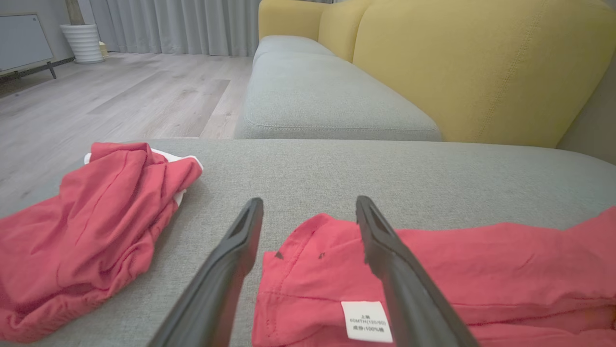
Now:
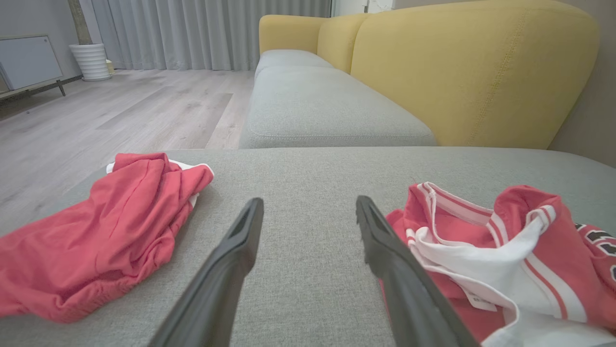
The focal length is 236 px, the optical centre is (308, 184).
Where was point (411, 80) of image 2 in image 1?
[417, 70]
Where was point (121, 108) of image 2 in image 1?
[114, 92]
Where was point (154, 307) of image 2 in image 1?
[128, 325]
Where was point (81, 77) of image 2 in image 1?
[73, 59]
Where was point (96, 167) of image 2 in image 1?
[85, 154]
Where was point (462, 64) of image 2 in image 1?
[472, 55]
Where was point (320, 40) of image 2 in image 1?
[321, 26]
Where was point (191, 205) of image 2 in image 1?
[176, 204]
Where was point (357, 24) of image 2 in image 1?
[360, 10]
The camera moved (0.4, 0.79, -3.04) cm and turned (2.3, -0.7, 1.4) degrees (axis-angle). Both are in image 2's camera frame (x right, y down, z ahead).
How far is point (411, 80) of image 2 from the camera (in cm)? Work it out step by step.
In image 1: (417, 70)
Lens distortion: small
Corrected for the turn = (417, 70) rotated by (-2.3, 0.7, -1.4) degrees = (416, 78)
Disparity in x = 416 - 411 = 5 px, too small to triangulate
Estimated depth ~ 85.9 cm
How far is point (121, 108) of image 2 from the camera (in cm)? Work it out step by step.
In image 1: (114, 92)
Lens distortion: too large to triangulate
Estimated depth ~ 176.7 cm
